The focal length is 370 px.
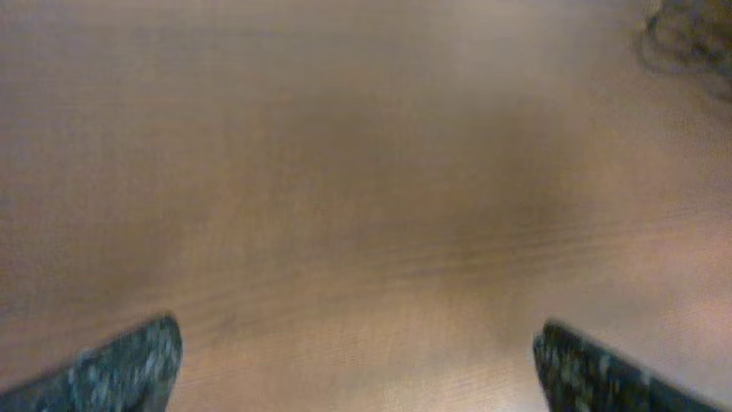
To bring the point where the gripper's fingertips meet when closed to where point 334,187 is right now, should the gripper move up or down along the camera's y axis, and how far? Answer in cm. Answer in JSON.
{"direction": "up", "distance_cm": 4.9}

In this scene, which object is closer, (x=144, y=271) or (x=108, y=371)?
(x=108, y=371)

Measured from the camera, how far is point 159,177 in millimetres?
255

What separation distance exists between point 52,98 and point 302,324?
242 millimetres

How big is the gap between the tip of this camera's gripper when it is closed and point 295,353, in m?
0.15

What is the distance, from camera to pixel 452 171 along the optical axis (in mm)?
321

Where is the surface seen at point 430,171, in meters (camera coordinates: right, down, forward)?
(0.054, -0.030, 0.316)

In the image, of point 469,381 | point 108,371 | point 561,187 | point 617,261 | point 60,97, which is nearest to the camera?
point 108,371

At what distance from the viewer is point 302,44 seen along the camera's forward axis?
353mm

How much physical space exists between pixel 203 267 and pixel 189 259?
10mm

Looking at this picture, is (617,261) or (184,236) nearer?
(184,236)

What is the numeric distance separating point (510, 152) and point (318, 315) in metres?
0.23

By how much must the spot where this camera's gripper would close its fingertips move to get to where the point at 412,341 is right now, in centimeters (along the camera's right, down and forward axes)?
(3.1, 5.5, 14.9)

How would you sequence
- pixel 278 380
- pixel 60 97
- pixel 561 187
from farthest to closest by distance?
pixel 561 187 > pixel 60 97 > pixel 278 380

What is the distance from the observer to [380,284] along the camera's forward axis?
25.8cm

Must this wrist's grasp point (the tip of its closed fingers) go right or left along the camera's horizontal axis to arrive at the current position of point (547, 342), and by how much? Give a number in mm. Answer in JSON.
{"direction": "right", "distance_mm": 46}

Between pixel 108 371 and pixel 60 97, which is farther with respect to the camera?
pixel 60 97

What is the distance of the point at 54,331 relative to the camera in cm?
20.0

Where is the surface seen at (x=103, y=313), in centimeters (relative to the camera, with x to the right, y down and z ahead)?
(-15.0, 6.1, 21.0)

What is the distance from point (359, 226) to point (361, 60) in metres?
0.18

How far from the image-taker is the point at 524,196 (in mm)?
327

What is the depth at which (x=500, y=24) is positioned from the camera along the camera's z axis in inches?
17.75

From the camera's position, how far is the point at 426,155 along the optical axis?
323 millimetres

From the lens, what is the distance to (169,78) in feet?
0.98

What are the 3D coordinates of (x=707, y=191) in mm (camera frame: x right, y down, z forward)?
(364, -16, 393)

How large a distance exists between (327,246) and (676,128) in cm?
44.8

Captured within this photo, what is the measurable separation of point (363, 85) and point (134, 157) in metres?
0.20
